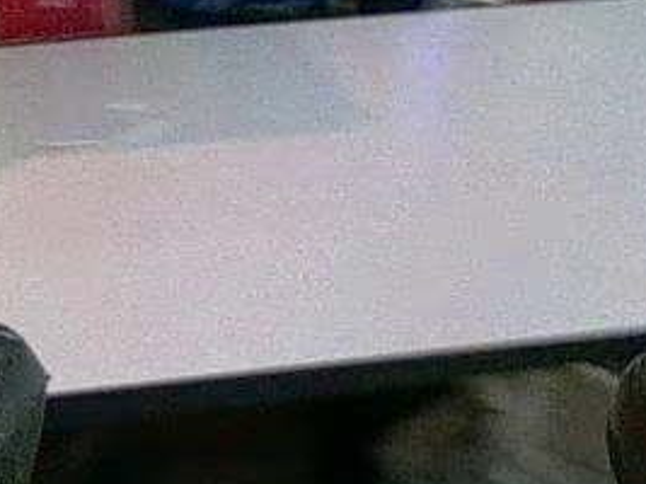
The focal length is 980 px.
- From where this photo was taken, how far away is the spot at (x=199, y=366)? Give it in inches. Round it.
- About 15 inches
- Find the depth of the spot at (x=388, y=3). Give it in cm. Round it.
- About 107 centimeters
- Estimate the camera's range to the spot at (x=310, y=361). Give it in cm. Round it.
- About 38 centimeters
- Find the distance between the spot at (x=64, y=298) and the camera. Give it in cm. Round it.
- About 44 centimeters
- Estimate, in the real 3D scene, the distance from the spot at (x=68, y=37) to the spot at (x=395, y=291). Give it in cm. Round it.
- About 67 centimeters
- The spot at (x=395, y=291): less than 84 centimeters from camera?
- Yes
